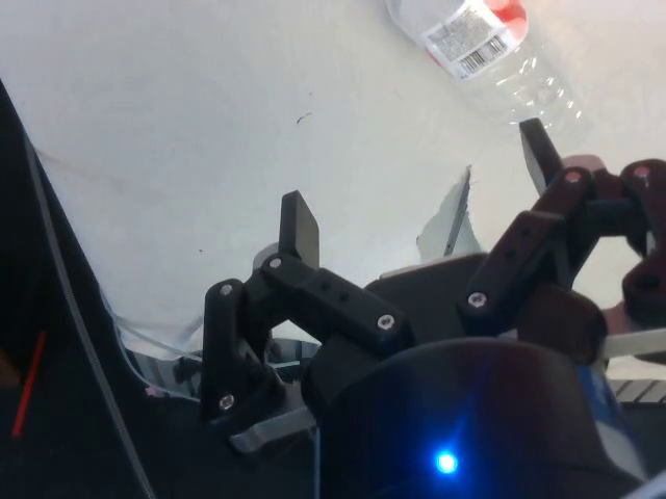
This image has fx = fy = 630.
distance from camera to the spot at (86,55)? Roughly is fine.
Looks like 469 mm.
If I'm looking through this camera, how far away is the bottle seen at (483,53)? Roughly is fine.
The camera is 392 mm from the bottle seen at (483,53).
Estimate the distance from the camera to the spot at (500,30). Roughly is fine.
Somewhere near 380 mm.
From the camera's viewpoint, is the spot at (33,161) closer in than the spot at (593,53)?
No.
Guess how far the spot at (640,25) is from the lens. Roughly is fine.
That's 446 mm.
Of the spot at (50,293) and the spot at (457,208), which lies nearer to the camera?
That's the spot at (457,208).
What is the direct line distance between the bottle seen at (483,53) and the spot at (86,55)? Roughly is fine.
Estimated: 285 mm.
